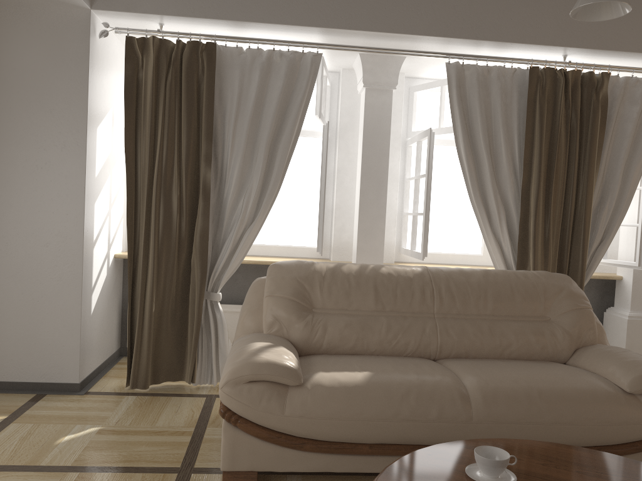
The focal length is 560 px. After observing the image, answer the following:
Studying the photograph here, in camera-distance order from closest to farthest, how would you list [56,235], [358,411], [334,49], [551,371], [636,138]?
1. [358,411]
2. [551,371]
3. [56,235]
4. [334,49]
5. [636,138]

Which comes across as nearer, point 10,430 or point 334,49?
point 10,430

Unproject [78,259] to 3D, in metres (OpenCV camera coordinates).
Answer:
(-1.46, 0.12, 3.35)

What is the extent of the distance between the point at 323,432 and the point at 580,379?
1203 mm

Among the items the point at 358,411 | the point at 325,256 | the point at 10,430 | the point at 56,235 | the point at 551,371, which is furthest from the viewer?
the point at 325,256

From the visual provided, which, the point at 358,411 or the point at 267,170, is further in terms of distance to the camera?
the point at 267,170

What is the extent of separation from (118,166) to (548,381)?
3.12 m

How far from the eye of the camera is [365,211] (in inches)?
158

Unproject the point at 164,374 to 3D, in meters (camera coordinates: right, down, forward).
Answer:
(-1.01, 0.87, 3.60)

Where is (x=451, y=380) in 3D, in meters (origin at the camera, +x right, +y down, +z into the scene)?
(0.57, 0.61, 2.43)

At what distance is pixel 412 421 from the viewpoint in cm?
230

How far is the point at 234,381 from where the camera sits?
2254 mm

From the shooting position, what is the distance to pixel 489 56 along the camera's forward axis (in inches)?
141

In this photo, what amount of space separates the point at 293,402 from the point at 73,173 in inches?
79.6

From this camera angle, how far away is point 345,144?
4.34m

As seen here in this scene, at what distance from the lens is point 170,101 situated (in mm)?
3429

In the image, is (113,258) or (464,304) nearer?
(464,304)

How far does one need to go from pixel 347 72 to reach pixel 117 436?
9.89 feet

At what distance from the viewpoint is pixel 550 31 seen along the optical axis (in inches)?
138

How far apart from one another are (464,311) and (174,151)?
199 centimetres

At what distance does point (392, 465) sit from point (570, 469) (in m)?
0.57

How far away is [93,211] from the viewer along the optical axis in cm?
351

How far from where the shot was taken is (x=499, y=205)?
12.2ft
